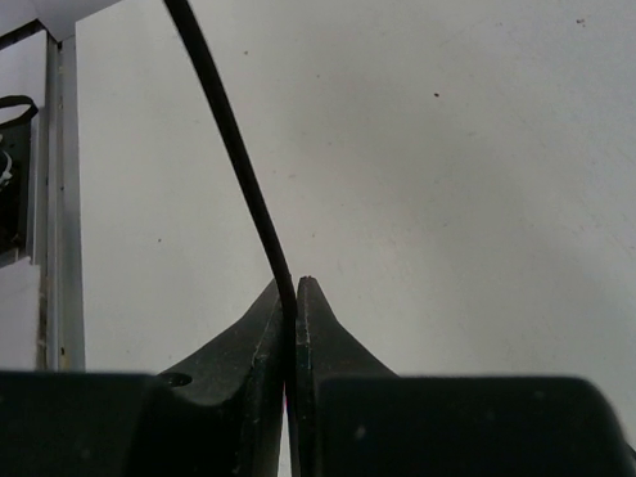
front-most of the point at [504, 320], the point at [634, 5] = the point at [504, 320]
farthest of the point at [111, 293] and the point at [226, 10] = the point at [226, 10]
depth at the point at [293, 172] = 43.5 cm
the point at [220, 296] range from camera = 38.6 cm
